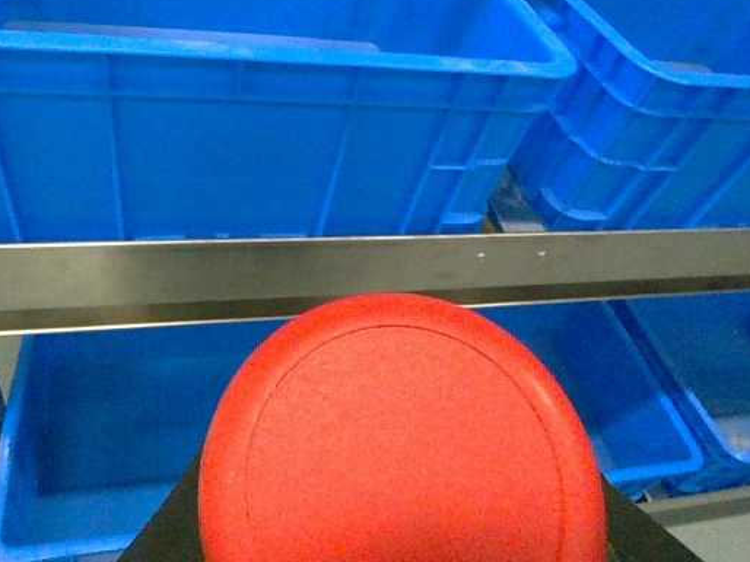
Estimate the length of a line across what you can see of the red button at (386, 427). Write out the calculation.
True size ≈ 4.4 cm
Opposite edges: (210, 427), (584, 427)
Size in the image = 584 − 210 = 374 px
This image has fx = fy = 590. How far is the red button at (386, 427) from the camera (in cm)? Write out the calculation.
Depth = focal length × true size ÷ size in the image = 590 × 4.4 ÷ 374 = 6.9 cm
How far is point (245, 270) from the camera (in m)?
0.419
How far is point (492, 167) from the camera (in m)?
0.415
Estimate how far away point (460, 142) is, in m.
0.386
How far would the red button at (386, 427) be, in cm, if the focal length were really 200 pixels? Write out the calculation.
Depth = focal length × true size ÷ size in the image = 200 × 4.4 ÷ 374 = 2.4 cm
